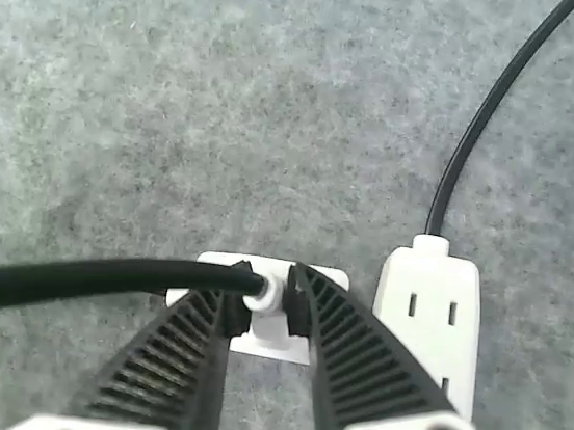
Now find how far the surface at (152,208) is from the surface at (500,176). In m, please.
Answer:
0.113m
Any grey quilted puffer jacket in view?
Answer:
No
